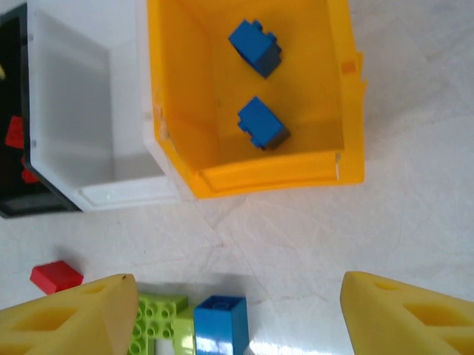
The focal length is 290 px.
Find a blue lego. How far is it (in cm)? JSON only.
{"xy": [257, 47], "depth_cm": 20.7}
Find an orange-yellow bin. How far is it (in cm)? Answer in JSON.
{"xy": [203, 83], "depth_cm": 23.4}
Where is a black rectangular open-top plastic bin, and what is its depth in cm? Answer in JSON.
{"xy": [22, 199], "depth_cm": 28.5}
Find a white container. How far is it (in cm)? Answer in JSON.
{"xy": [91, 126], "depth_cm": 26.7}
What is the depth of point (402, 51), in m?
0.203
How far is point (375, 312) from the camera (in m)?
0.072
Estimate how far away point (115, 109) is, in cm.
29.5
